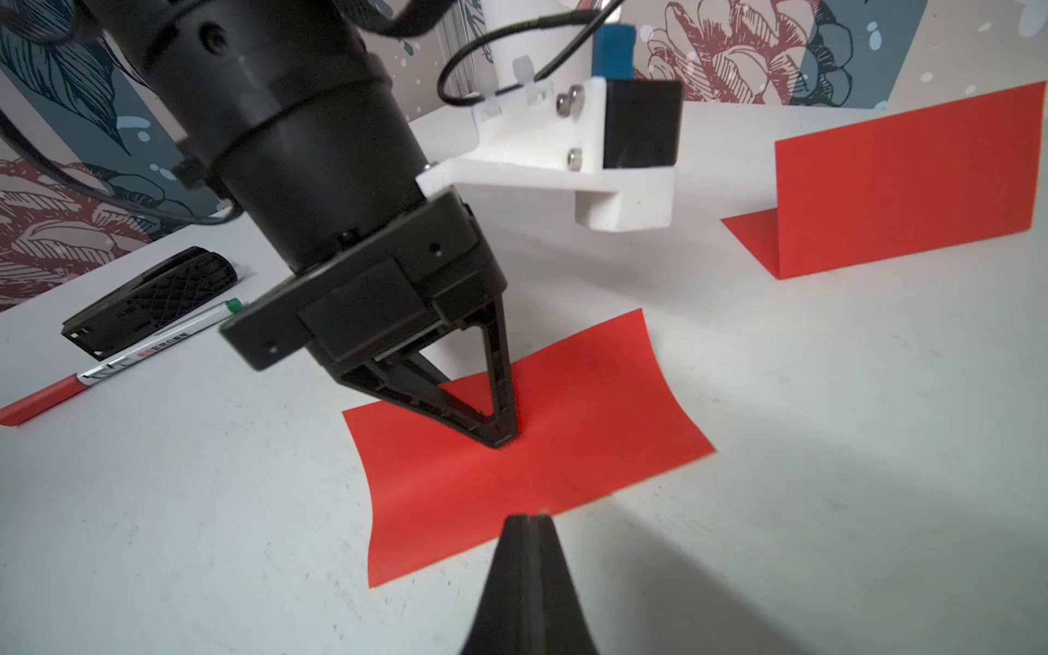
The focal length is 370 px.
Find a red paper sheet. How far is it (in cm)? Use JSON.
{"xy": [918, 180], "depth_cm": 20.4}
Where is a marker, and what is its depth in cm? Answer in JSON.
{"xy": [191, 326], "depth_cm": 27.4}
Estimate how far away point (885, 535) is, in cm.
12.7
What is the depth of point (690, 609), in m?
0.122
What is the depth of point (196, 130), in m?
0.090
